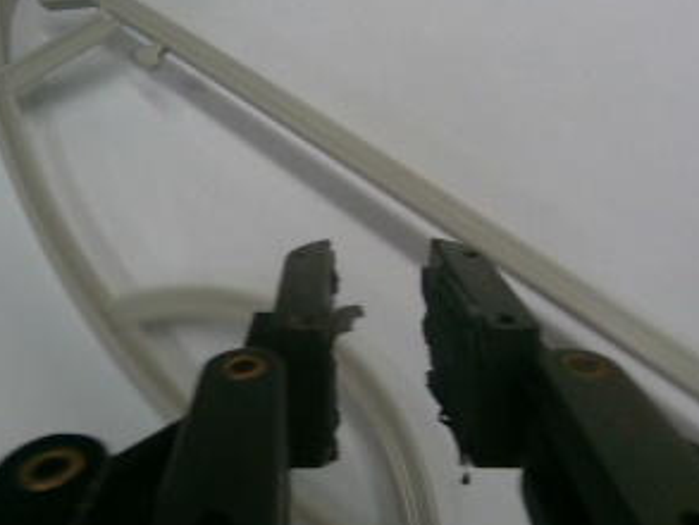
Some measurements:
The point at (234, 46) or the point at (621, 425), farther from camera?
=> point at (234, 46)
The point at (530, 130) or the point at (533, 466), farther from camera?
=> point at (530, 130)
I'd like the distance from the camera to the point at (175, 299). Report lengths in cm. Leave out the unit.
=> 16.8
How far do you reckon the point at (234, 46) is from the point at (175, 299), in cm? Leave out the unit.
=> 10.5
Guess how far the point at (184, 134) is from the lens. Report lengths in cm. Leave out the unit.
=> 18.9
